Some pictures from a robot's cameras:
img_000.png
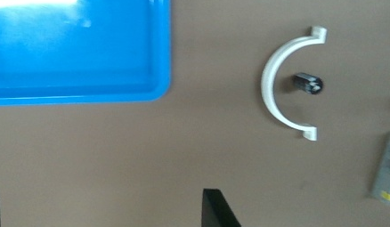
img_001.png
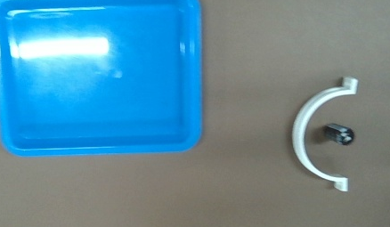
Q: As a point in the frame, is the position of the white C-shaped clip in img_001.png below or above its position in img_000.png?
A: Below.
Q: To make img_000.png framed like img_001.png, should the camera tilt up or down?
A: Up.
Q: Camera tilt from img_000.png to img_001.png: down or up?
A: Up.
